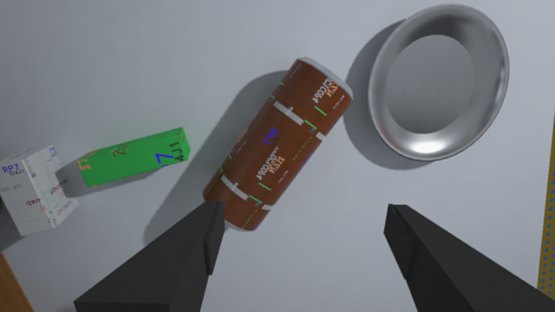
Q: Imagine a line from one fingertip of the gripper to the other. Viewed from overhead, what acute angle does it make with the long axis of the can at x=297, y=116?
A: about 54°
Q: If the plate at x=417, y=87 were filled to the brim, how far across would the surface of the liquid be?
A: about 13 cm
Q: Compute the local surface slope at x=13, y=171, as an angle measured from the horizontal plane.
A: about 0°
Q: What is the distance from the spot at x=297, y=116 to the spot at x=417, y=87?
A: about 13 cm
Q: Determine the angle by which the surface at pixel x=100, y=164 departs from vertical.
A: about 90°
